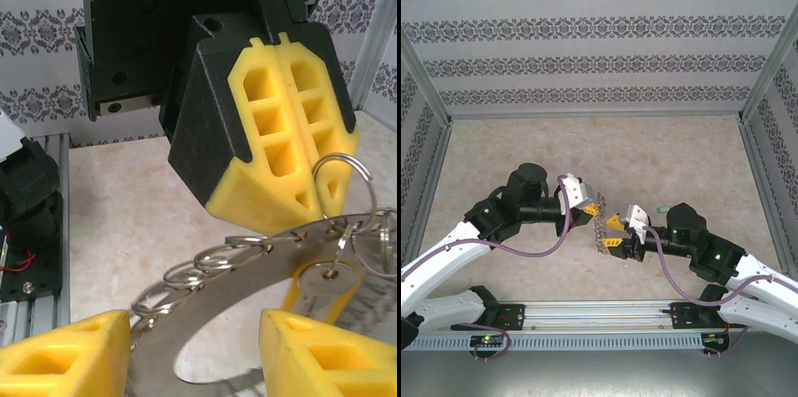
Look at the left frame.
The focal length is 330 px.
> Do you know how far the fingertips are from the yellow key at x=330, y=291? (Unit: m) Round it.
0.04 m
